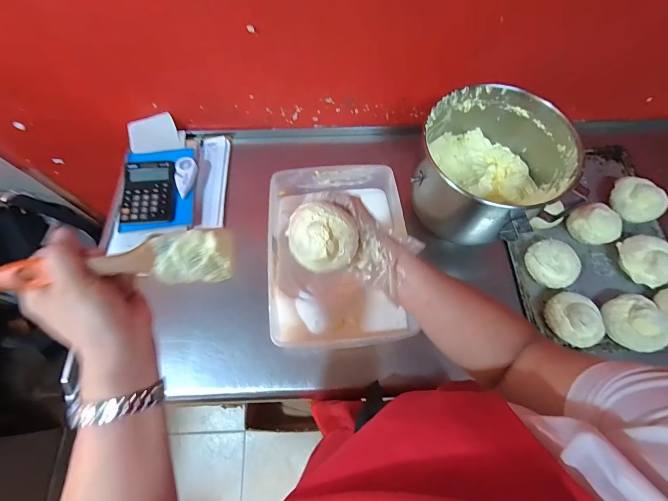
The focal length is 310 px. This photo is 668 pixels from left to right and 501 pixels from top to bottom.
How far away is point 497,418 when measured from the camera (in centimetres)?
21.1

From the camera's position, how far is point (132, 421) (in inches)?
10.50

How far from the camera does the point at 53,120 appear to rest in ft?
2.514

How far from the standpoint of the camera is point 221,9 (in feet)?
1.934

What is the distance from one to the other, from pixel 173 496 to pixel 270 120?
0.694 meters

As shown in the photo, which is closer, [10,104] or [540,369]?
[540,369]

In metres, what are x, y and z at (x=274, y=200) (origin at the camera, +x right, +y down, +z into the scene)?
(-0.116, -0.098, 0.619)

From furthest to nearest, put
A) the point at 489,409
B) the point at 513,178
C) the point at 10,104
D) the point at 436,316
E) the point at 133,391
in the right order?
the point at 10,104 > the point at 513,178 > the point at 436,316 > the point at 133,391 > the point at 489,409

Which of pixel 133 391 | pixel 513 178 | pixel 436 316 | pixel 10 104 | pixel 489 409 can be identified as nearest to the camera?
pixel 489 409

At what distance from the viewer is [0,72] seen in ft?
2.175

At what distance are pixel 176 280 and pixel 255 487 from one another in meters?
1.168

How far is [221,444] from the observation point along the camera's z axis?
3.978ft

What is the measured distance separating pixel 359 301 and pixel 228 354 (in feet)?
0.863

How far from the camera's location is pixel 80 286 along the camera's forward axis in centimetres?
25.7

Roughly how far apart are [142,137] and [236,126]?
0.213 metres

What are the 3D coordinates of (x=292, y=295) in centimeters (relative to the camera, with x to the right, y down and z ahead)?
(-7.8, 8.4, 58.7)

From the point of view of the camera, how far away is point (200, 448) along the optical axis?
1.228m

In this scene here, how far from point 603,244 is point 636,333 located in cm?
19.2

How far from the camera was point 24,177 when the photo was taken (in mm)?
874

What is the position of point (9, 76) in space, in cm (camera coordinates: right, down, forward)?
(-69.6, -37.4, 67.4)

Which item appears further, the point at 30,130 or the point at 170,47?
the point at 30,130

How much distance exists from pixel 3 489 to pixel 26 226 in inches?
27.00

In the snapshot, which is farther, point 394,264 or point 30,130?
point 30,130
